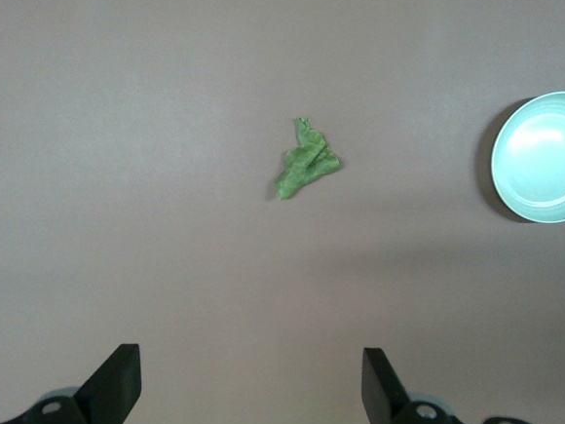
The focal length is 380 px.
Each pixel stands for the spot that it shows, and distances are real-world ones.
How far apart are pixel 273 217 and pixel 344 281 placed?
6.28 inches

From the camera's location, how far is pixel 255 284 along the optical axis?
628 mm

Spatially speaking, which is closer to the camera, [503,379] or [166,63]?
[166,63]

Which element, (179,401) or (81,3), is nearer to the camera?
(81,3)

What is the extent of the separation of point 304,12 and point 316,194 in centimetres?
27.6

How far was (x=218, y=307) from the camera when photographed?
63.2 cm

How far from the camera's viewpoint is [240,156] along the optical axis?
602 millimetres

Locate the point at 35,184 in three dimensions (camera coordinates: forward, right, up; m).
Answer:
(0.601, -0.400, 0.044)

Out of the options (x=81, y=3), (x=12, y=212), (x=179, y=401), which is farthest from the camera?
(x=179, y=401)

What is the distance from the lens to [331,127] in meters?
0.598

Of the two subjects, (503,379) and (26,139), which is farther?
(503,379)

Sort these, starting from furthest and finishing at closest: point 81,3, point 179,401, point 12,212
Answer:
point 179,401 → point 12,212 → point 81,3

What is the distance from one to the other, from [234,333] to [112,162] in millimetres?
347

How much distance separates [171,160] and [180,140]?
0.111 ft

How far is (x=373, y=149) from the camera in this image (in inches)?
23.75

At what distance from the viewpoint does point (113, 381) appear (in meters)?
0.124

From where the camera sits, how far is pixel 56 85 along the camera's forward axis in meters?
0.583

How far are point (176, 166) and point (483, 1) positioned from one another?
53.1 centimetres

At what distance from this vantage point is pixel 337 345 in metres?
0.643

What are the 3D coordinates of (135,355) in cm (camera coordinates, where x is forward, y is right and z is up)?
(14.3, -5.7, -5.6)

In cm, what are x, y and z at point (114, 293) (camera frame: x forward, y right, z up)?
(62.6, -28.4, -13.8)

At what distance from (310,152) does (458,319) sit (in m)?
0.380

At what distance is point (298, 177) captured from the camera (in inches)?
22.91
